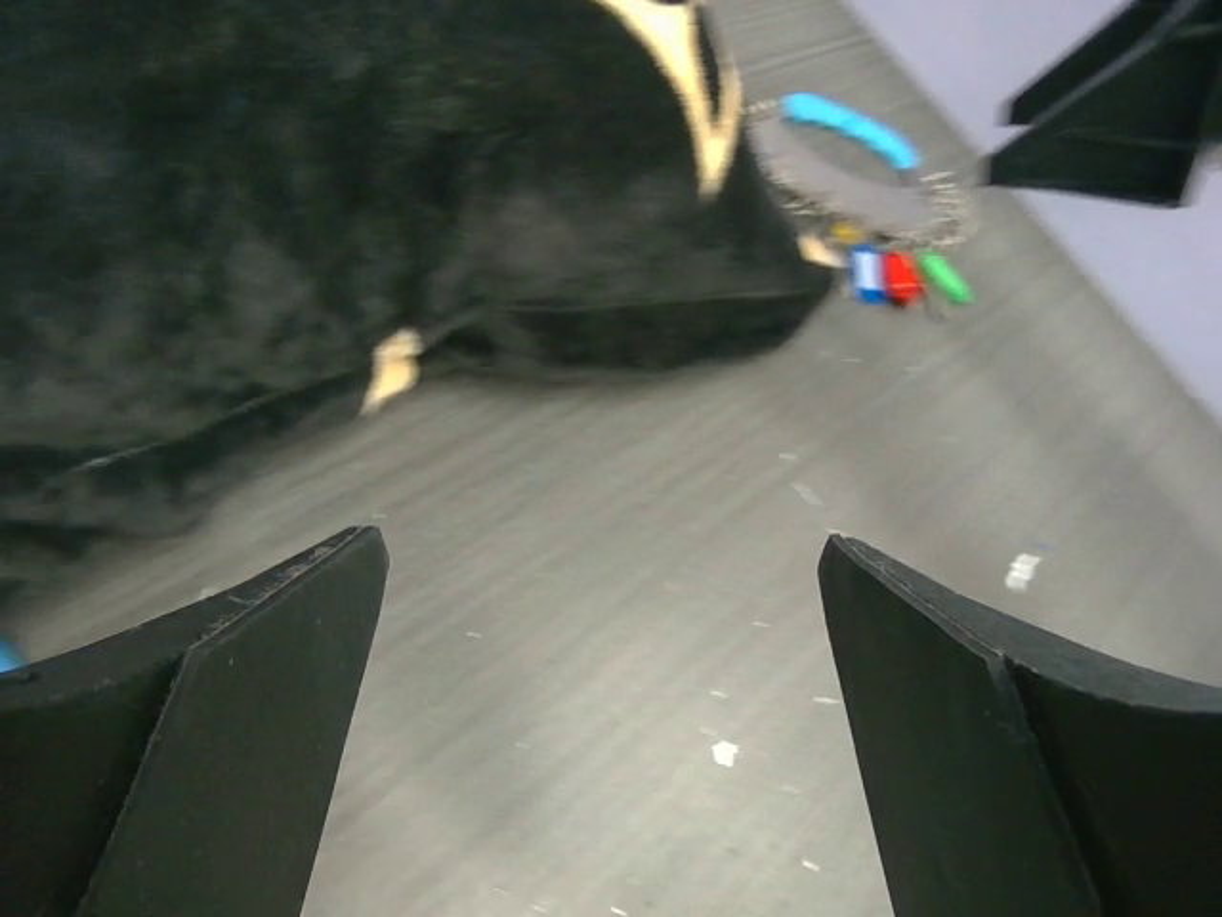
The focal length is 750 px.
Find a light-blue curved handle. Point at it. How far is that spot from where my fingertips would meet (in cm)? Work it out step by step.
Where the fingertips would meet: at (600, 547), depth ≈ 14.9 cm
Light-blue curved handle: at (799, 106), depth ≈ 57.5 cm
Ahead = object depth - fingertip depth = 57.5 - 14.9 = 42.6 cm
Right of the fingertips ≈ 14.7 cm
Down from the fingertips ≈ -29.2 cm
Total distance = √(ahead² + right² + down²) = √(42.6² + 14.7² + (-29.2)²) = 53.7 cm
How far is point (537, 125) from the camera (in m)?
0.264
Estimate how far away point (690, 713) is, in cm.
35.8
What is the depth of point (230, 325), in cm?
25.2
